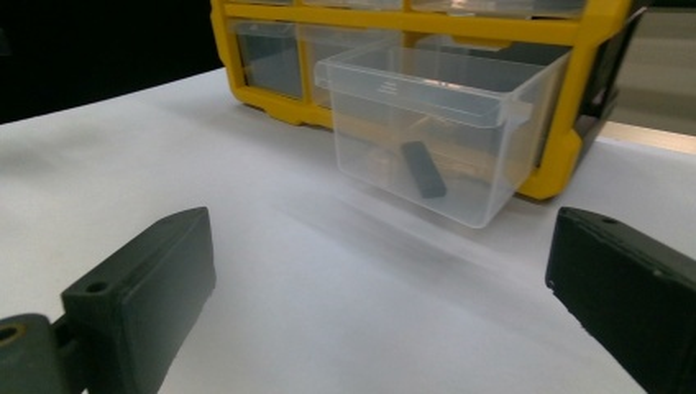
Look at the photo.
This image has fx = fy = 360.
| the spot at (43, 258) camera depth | 23.4 centimeters. |
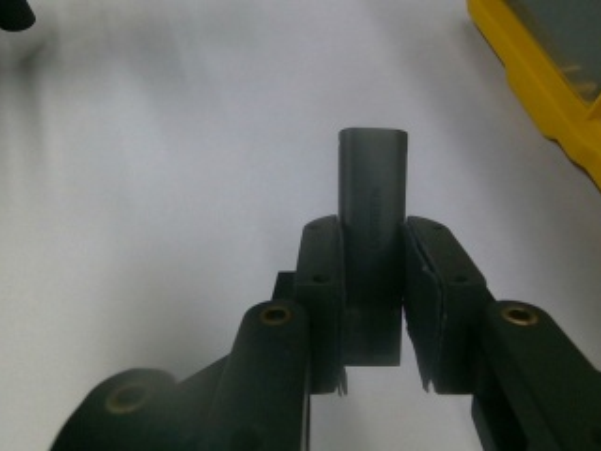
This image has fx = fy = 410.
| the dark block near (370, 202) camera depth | 8.8 centimeters. |
